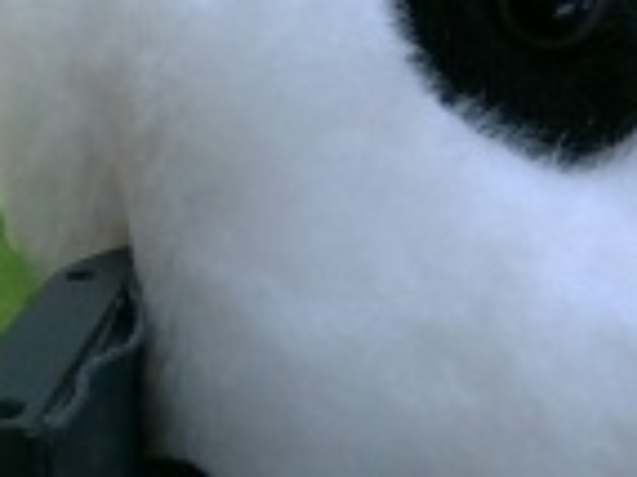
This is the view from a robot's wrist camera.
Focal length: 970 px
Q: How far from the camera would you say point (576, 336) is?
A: 7.9 cm, roughly.
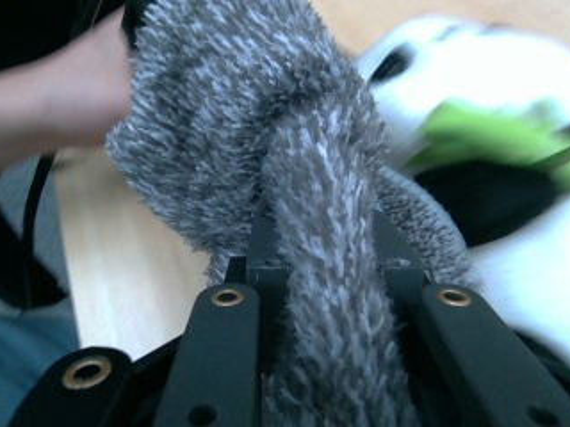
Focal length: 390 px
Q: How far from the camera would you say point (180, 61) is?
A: 10.0 cm, roughly.
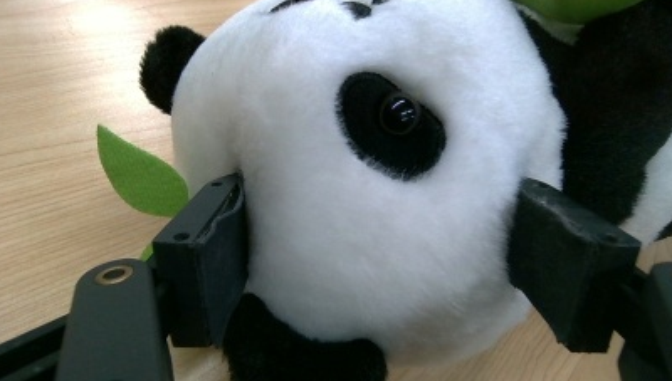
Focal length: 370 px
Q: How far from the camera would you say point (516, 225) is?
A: 7.9 cm, roughly.
